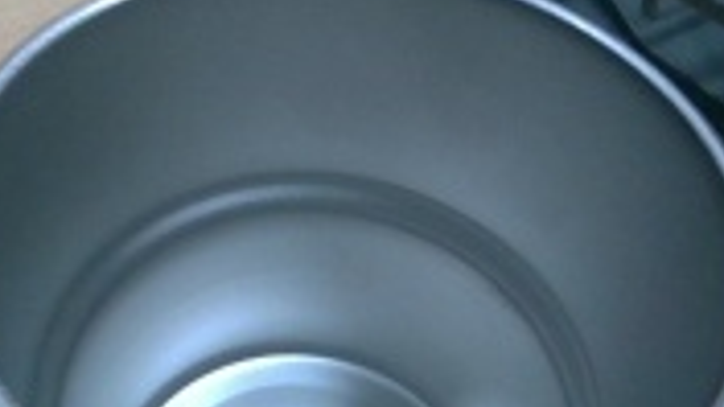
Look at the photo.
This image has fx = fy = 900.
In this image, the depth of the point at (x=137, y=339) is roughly 12 centimetres.
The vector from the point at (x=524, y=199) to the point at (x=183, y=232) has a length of 5 centimetres.
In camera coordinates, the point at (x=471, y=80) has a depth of 12 centimetres.
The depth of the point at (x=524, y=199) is 12 centimetres.
